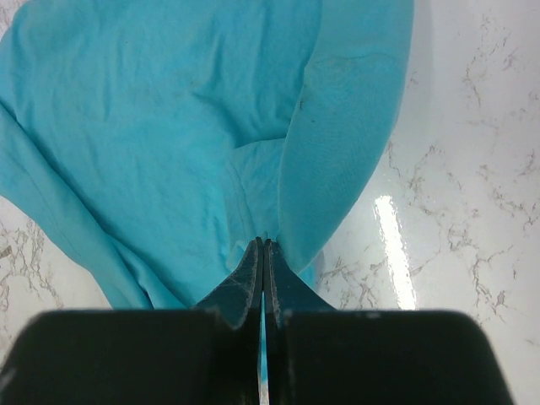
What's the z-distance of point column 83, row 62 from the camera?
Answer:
0.319 m
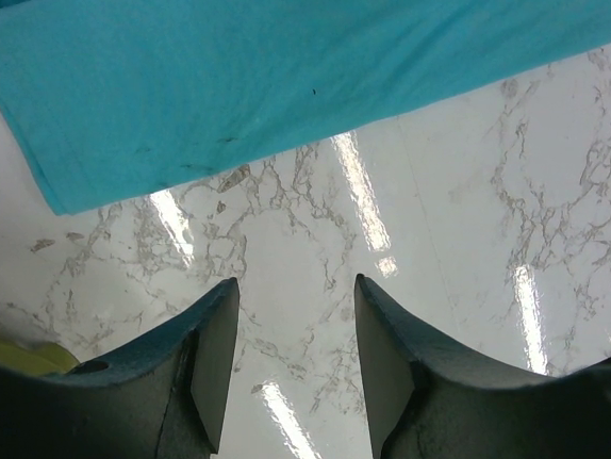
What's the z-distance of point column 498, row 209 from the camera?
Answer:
0.314 m
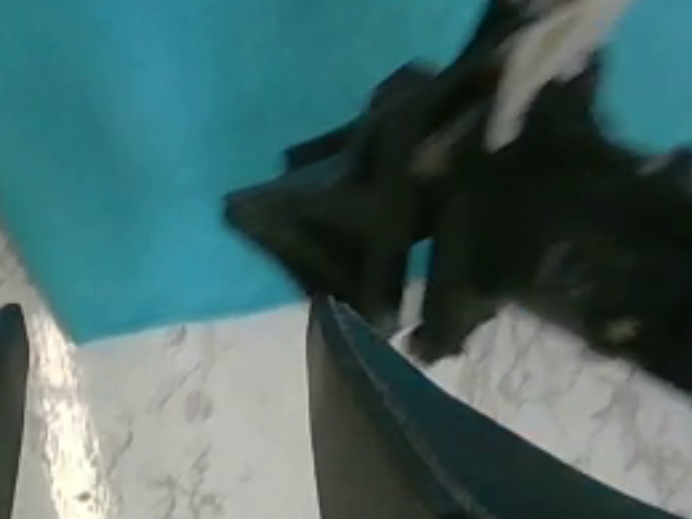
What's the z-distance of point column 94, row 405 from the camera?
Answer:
0.409 m
